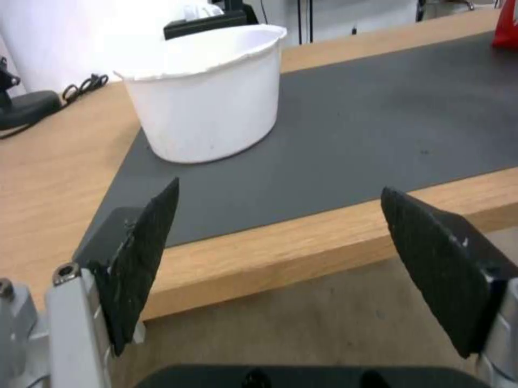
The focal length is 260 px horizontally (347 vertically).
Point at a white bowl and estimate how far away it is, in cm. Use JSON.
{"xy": [204, 88], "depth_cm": 27.0}
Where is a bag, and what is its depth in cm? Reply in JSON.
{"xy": [506, 34], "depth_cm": 48.7}
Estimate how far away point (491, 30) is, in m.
0.604
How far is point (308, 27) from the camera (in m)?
2.897
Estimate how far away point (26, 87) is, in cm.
71.8
